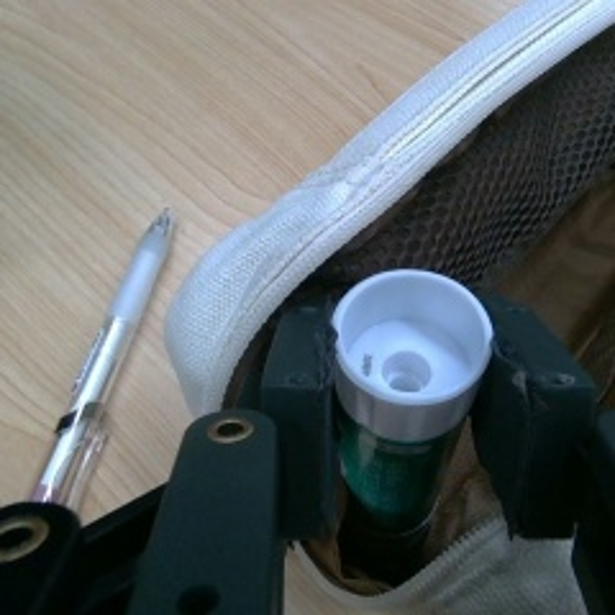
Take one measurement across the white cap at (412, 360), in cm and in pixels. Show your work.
Physical size ~ 2.8 cm
Endpoints: (412, 270), (412, 439)
Size in pixels = 439 - 270 = 169 px
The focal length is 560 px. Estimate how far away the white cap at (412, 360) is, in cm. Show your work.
Depth = focal length * physical size / size in pixels = 560 * 2.8 / 169 = 9.3 cm
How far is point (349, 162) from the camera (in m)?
0.113
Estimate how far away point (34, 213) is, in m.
0.229
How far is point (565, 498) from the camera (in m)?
0.077
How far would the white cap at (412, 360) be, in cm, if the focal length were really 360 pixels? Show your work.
Depth = focal length * physical size / size in pixels = 360 * 2.8 / 169 = 6.0 cm
